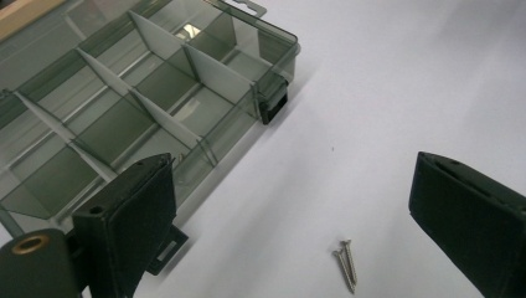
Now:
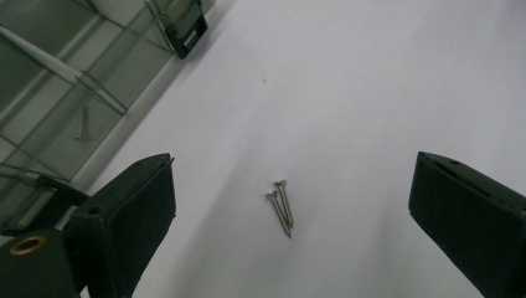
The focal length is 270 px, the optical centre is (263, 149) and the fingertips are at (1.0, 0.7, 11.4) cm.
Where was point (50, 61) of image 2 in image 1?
[173, 124]
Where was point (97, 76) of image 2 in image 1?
[209, 140]
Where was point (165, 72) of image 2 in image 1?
[249, 134]
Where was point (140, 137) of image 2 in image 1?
[225, 187]
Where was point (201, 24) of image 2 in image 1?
[284, 98]
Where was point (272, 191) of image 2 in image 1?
[339, 249]
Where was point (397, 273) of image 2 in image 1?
out of view
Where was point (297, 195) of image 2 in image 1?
[360, 255]
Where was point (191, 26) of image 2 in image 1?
[278, 101]
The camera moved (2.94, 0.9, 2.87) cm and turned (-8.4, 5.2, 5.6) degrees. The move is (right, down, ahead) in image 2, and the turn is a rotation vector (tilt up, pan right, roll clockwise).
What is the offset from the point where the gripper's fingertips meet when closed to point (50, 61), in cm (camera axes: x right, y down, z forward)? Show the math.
In image 1: (173, 124)
Lens distortion: small
Without the rotation = (173, 124) rotated by (8.4, -5.2, -5.6) degrees = (138, 92)
Parallax in x = 138 - 50 = 88 px
Pixels from centre = 138 - 263 = -125 px
Depth = (focal length * move right - pixels from centre * move ahead) / parallax = (270 * 2.94 - (-125) * 2.87) / 88 = (793.8 - (-358.75)) / 88 = 1152.55 / 88 = 13.1 cm
Right of the camera ≈ -10.5 cm
Down from the camera ≈ -4.3 cm
From the fingertips = (right, down, depth) - fingertips = (-10.5, -4.3, 13.1) - (1.0, 0.7, 11.4) = (-11.5, -5.0, 1.7) cm
Would closing now pinch that exact spot? no
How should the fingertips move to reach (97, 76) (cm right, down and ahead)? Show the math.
In image 1: (209, 140)
Lens distortion: small
Without the rotation = (209, 140) rotated by (8.4, -5.2, -5.6) degrees = (179, 106)
Parallax in x = 179 - 97 = 82 px
Pixels from centre = 179 - 263 = -84 px
Depth = (focal length * move right - pixels from centre * move ahead) / parallax = (270 * 2.94 - (-84) * 2.87) / 82 = (793.8 - (-241.08)) / 82 = 1034.88 / 82 = 12.6 cm
Right of the camera = (x - centre x) * depth / focal length = (97 - 263) * 12.6 / 270 = -7.7 cm
Down from the camera = (y - centre y) * depth / focal length = (76 - 149) * 12.6 / 270 = -3.4 cm
From the fingertips = (right, down, depth) - fingertips = (-7.7, -3.4, 12.6) - (1.0, 0.7, 11.4) = (-8.7, -4.1, 1.2) cm
Would closing now pinch that exact spot? no
